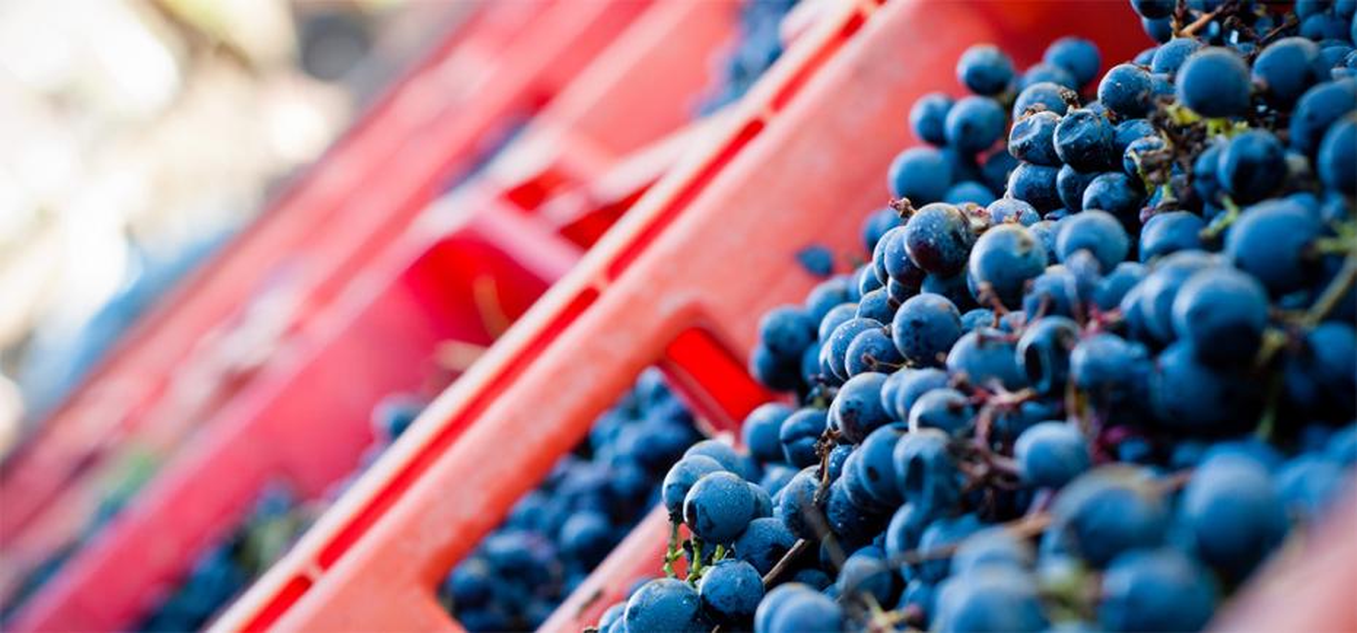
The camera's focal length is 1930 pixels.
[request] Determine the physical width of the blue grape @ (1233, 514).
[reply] 14 mm
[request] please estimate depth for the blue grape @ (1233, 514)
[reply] 226 mm
